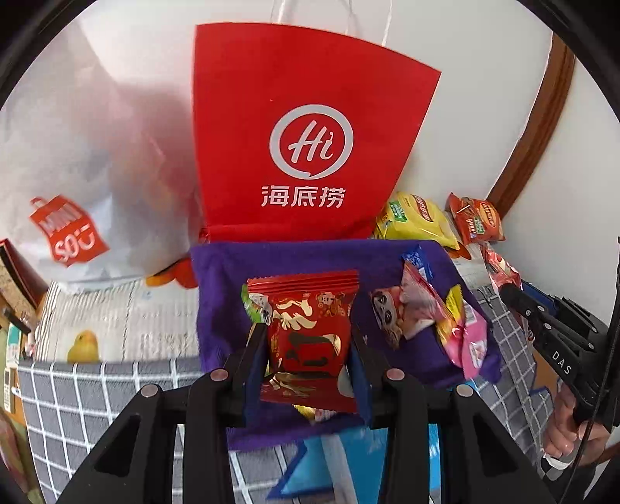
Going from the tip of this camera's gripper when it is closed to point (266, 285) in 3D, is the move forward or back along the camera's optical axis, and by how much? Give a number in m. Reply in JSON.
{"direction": "back", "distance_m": 0.021}

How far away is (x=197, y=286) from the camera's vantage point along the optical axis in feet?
0.877

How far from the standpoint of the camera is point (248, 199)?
9.78 inches

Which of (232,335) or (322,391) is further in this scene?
(232,335)

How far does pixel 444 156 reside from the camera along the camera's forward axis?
38.2 centimetres

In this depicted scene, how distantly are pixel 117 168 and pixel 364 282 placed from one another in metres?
0.303

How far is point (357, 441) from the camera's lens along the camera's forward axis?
5.55 inches

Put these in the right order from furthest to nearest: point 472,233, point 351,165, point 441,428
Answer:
1. point 472,233
2. point 351,165
3. point 441,428

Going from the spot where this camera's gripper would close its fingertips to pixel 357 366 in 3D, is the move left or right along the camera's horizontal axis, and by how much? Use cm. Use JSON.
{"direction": "right", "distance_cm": 2.1}

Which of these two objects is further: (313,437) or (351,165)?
(351,165)

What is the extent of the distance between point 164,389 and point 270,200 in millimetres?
227

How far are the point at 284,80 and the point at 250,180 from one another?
4.31 inches

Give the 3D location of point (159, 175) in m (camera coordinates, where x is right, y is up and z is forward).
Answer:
(-0.156, 0.101, 0.206)

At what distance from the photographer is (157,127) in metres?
0.214

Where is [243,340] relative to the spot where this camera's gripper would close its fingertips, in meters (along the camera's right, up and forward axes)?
(-0.060, -0.033, 0.088)

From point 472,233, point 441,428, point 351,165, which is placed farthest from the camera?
point 472,233

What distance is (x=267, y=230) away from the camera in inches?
11.25

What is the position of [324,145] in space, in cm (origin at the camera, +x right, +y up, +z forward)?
(1.8, 12.3, 21.4)

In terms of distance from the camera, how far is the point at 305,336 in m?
0.094

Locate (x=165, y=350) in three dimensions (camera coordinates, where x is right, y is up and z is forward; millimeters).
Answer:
(-147, -84, 208)

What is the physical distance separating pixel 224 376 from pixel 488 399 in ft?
1.130

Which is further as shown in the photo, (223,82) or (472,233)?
(472,233)

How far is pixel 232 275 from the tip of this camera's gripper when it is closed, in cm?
15.1

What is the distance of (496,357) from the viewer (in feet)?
0.727

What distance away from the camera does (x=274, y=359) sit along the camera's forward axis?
0.312ft

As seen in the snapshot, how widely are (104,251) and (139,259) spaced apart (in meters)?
0.046

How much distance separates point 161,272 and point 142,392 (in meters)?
0.248
